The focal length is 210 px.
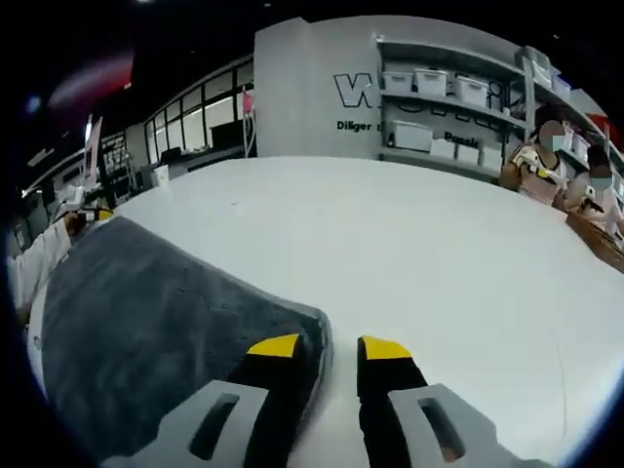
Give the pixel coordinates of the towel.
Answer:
(146, 312)

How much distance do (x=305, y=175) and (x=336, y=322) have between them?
1.549 feet

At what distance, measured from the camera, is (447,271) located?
0.607 feet

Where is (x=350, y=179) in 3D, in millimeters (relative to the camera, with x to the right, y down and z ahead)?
(68, -156, 486)

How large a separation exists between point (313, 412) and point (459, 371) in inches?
3.82

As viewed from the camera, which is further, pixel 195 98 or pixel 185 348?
pixel 195 98

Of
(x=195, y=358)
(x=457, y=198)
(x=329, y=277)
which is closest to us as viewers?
(x=195, y=358)

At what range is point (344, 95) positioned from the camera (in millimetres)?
2009

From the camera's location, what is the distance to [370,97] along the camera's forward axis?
191.7 cm

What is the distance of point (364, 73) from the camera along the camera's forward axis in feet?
5.83

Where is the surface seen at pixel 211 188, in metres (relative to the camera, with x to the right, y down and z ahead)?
(-0.304, -0.150, 0.489)

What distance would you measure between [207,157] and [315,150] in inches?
54.84

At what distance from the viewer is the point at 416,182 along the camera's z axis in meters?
0.48

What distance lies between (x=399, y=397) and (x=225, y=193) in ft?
1.61

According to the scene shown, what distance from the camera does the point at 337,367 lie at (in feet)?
0.36

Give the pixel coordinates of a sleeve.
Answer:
[39, 258]

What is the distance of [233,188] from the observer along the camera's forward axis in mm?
464

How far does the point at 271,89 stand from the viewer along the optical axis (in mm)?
2186
